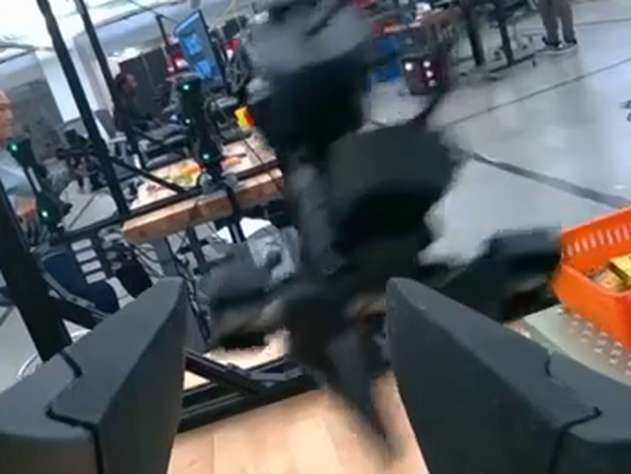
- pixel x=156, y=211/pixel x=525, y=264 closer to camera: Pixel x=525, y=264
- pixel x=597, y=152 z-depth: 361 cm
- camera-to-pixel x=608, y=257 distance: 53 cm
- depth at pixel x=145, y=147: 298 cm
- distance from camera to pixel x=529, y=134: 430 cm
